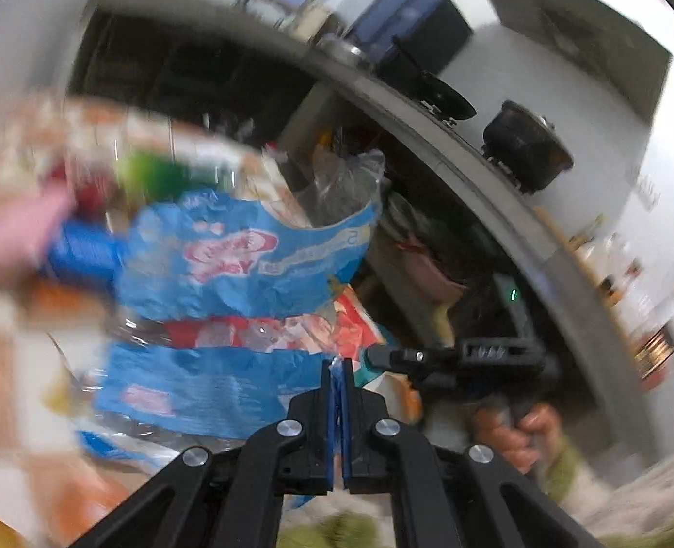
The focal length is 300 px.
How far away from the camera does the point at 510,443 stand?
0.185m

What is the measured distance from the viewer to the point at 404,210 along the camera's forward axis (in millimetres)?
925

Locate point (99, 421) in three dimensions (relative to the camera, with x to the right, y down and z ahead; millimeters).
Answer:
(-167, 99, 140)

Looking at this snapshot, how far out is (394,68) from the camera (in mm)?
1028

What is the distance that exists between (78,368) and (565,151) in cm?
105.0

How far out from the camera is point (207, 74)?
108.1cm

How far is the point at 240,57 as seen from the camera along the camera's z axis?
1.073 m

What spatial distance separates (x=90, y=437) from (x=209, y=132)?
124.4cm

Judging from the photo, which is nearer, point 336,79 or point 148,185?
point 148,185

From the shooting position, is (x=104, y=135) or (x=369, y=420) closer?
(x=369, y=420)

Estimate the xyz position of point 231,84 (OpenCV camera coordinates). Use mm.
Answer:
(-505, -938, 1181)

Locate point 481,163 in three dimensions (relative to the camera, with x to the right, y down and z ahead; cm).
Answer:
(34.5, -27.1, 62.4)

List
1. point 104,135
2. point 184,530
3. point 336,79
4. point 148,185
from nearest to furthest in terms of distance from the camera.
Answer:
1. point 184,530
2. point 148,185
3. point 104,135
4. point 336,79

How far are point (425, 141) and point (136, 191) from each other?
698mm

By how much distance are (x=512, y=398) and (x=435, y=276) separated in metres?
0.661

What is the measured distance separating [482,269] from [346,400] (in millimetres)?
1052

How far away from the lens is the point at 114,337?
19.3cm

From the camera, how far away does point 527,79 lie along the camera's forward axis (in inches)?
36.05

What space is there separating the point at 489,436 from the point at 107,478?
28.9 cm

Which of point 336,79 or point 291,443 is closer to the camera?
point 291,443

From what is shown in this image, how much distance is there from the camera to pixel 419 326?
2.733ft

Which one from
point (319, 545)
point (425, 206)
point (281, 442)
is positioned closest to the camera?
point (281, 442)

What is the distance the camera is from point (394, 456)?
2.54 inches
